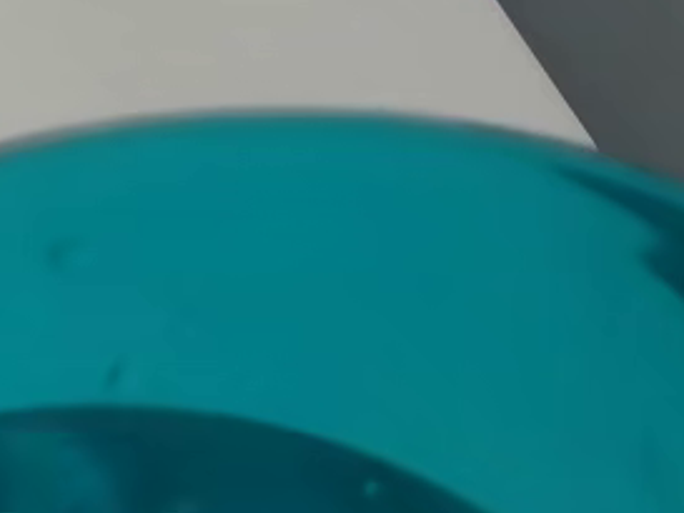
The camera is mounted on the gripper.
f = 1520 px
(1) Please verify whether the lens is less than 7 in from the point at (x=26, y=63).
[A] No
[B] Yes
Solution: A
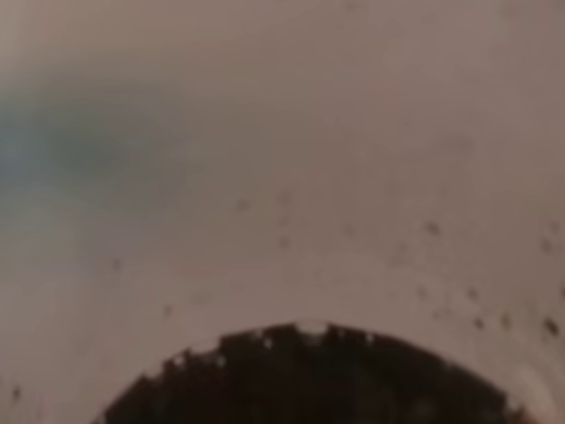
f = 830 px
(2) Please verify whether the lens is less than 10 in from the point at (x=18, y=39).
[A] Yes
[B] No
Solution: B
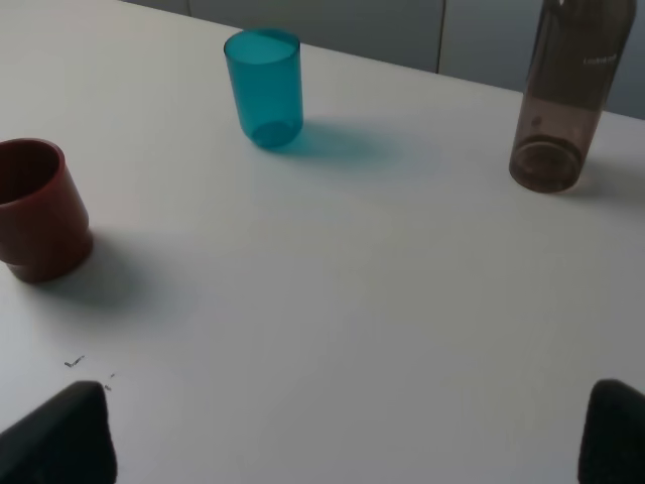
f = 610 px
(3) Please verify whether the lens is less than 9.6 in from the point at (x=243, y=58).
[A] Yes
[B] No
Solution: B
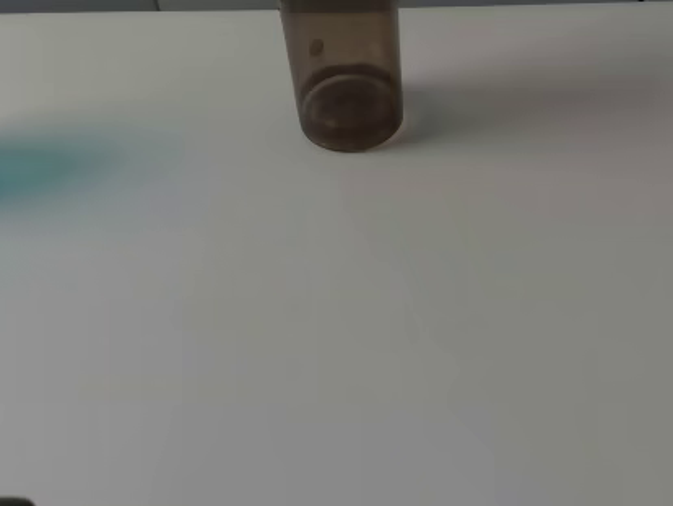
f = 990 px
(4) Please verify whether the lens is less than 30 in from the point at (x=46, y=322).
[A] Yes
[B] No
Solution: A
